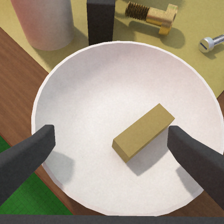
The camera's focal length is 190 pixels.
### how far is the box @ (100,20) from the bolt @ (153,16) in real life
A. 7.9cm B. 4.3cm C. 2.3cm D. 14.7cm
A

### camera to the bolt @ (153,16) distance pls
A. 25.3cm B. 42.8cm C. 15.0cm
A

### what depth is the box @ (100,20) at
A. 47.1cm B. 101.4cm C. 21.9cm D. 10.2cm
C

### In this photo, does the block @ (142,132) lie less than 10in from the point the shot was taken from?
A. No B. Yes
B

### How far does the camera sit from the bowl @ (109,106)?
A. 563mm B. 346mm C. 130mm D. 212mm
D

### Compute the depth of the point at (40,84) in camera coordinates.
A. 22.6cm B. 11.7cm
A

